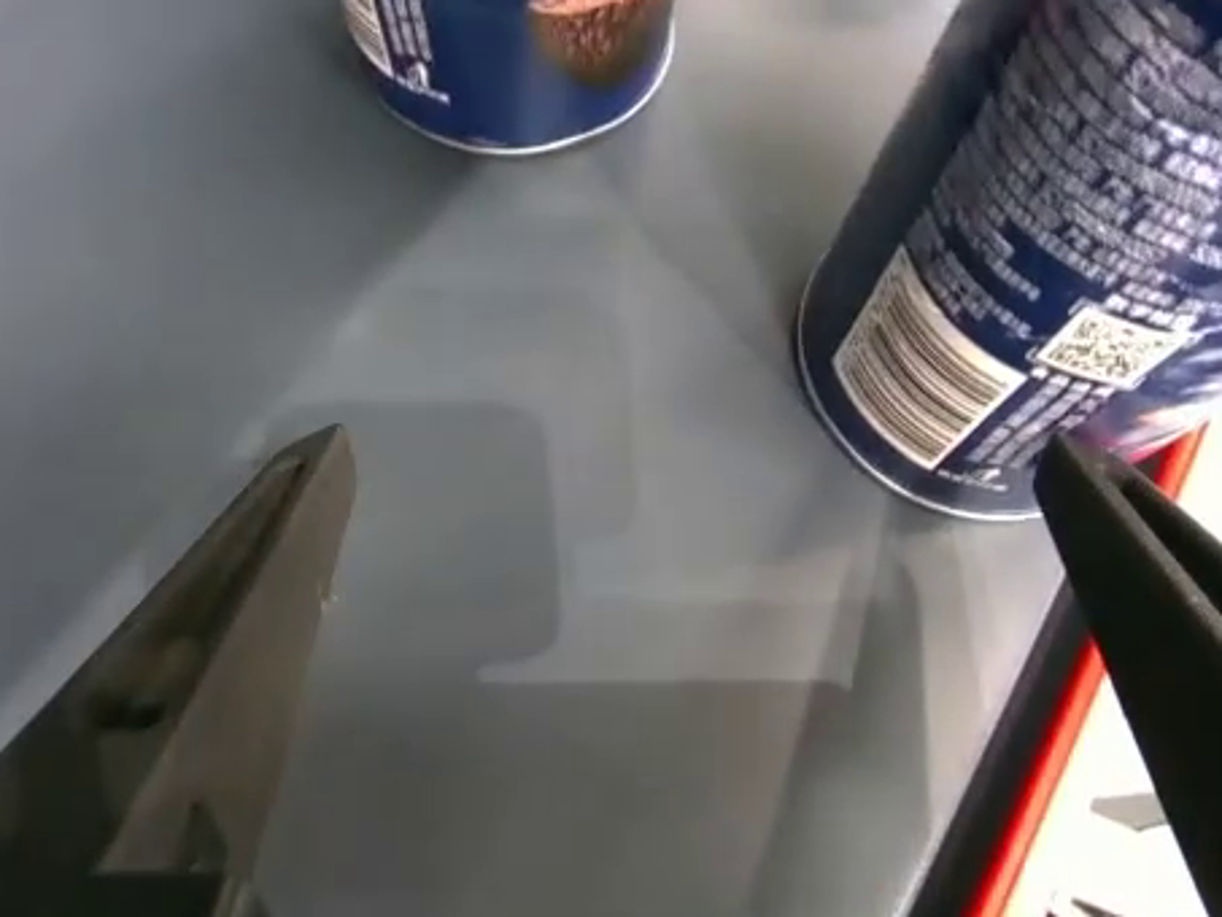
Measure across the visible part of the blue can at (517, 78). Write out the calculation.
Physical span ≈ 5.7 cm
Edges: (373, 78), (662, 78)
Span in the image = 662 − 373 = 289 px
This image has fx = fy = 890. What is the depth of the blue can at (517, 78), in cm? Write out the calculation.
Depth = focal length × physical span / span in the image = 890 × 5.7 / 289 = 17.6 cm
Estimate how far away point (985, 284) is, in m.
0.106
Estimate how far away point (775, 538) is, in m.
0.152
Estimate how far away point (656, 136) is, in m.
0.182
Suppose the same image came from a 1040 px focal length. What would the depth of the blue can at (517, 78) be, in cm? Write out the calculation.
Depth = focal length × physical span / span in the image = 1040 × 5.7 / 289 = 20.5 cm
